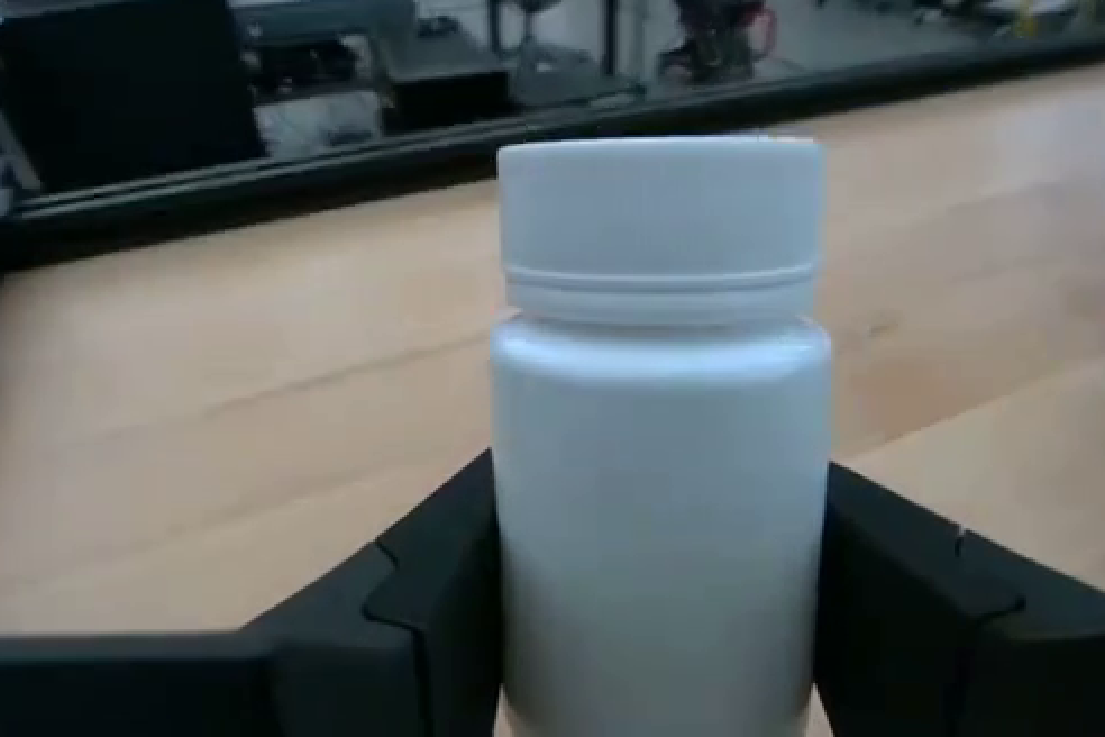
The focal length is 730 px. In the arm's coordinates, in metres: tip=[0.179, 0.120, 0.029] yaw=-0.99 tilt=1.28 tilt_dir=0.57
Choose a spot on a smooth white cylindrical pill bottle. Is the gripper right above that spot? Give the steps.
Smooth white cylindrical pill bottle: pixel (661, 446)
Going straight down, the gripper lands at: (611, 642)
Error right in the image ≈ -0.001 m
Error up in the image ≈ -0.023 m (as if seen from straight overhead; perspective puts the point's pixel above the landing spot)
Image right, in the arm's axes = (cos(yaw), sin(yaw)) = (cos(-0.99), sin(-0.99)) = (0.549, -0.836)
Image up, in the arm's axes = (-sin(yaw), cos(yaw)) = (0.836, 0.549)
Move = error right × image right + error up × image up = -0.001 × (0.549, -0.836) + (-0.023) × (0.836, 0.549) = (-0.020, -0.012) m
New position = tip + move = (0.179, 0.120) + (-0.020, -0.012) = (0.159, 0.108) m
Distance to move = √((-0.020)² + (-0.012)²) = 0.023 m
Lined up (within 0.02 m)? 0.023 ≥ 0.02, so no
